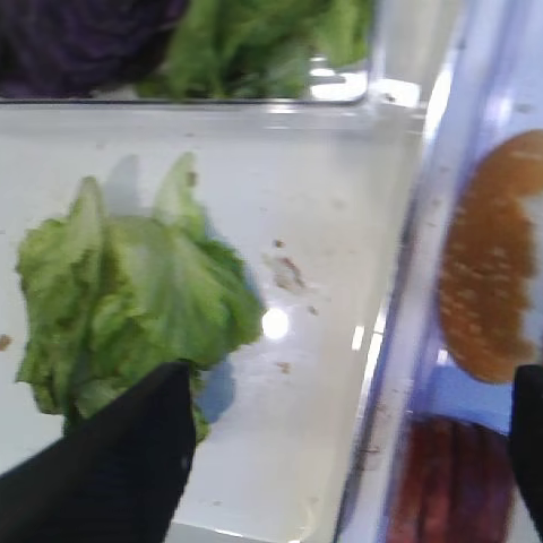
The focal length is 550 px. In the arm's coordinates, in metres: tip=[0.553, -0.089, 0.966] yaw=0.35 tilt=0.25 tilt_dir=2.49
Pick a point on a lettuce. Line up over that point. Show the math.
Lettuce: at (129, 294)
Where the gripper would land: (392, 273)
Offset right in the image ≈ -0.113 m
Offset up in the image ≈ -0.006 m
Image right, in the arm's axes = (cos(yaw), sin(yaw)) = (cos(0.35), sin(0.35)) = (0.939, 0.343)
Image up, in the arm's axes = (-sin(yaw), cos(yaw)) = (-0.343, 0.939)
Move = offset right × image right + offset up × image up = -0.113 × (0.939, 0.343) + (-0.006) × (-0.343, 0.939) = (-0.104, -0.044) m
New position = tip + move = (0.553, -0.089) + (-0.104, -0.044) = (0.449, -0.133) m
Length of the move = √((-0.104)² + (-0.044)²) = 0.113 m
Lined up to begin with (within 0.02 m)? 0.113 ≥ 0.02, so no
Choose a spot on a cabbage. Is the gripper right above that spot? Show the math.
Cabbage: at (61, 48)
Where the gripper would land: (392, 273)
Offset right in the image ≈ -0.138 m
Offset up in the image ≈ 0.098 m
Image right, in the arm's axes = (cos(yaw), sin(yaw)) = (cos(0.35), sin(0.35)) = (0.939, 0.343)
Image up, in the arm's axes = (-sin(yaw), cos(yaw)) = (-0.343, 0.939)
Move = offset right × image right + offset up × image up = -0.138 × (0.939, 0.343) + 0.098 × (-0.343, 0.939) = (-0.163, 0.045) m
New position = tip + move = (0.553, -0.089) + (-0.163, 0.045) = (0.390, -0.044) m
Length of the move = √((-0.163)² + 0.045²) = 0.169 m
Lined up (within 0.02 m)? 0.169 ≥ 0.02, so no
